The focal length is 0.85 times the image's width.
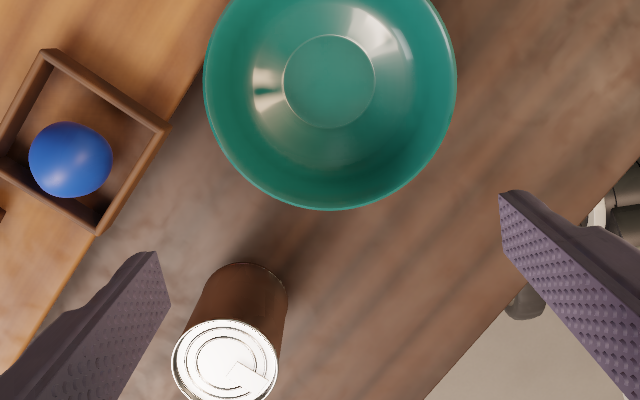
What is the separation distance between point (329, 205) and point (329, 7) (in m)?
0.13

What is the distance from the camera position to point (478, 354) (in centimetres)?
127.6

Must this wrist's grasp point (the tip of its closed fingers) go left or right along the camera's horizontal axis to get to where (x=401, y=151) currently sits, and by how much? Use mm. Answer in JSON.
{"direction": "right", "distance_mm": 50}

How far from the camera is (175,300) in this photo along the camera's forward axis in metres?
0.43

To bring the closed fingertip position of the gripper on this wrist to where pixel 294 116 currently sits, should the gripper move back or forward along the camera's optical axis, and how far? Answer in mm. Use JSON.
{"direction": "forward", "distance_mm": 171}

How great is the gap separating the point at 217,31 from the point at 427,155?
0.14 meters

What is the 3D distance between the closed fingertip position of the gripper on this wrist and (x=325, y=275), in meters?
0.22

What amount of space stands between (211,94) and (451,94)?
142 mm

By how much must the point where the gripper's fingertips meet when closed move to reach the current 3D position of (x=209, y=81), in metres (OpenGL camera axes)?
(-0.069, 0.089, -0.115)

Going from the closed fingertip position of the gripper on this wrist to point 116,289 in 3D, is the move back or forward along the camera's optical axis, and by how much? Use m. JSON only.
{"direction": "back", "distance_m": 0.032}

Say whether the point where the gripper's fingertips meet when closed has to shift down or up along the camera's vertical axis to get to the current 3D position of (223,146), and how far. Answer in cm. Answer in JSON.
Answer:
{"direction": "up", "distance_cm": 5.2}

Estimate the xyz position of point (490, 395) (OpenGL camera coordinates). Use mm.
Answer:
(408, -468, -1307)

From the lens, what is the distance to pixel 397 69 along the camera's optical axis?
0.36m

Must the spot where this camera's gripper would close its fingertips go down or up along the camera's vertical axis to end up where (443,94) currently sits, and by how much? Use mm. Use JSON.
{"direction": "up", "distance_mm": 83}

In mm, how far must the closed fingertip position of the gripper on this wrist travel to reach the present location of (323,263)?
213

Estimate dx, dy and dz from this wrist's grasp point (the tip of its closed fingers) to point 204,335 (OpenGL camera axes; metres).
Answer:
(-0.075, -0.065, -0.132)

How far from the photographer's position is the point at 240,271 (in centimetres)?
40.2

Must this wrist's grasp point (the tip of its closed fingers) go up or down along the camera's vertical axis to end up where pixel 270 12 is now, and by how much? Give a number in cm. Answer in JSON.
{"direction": "up", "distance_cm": 13.8}

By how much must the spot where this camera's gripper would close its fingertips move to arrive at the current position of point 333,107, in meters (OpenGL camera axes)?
(0.006, 0.083, -0.170)

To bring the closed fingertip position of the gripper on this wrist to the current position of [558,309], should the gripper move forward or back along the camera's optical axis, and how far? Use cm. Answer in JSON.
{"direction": "back", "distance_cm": 5.3}
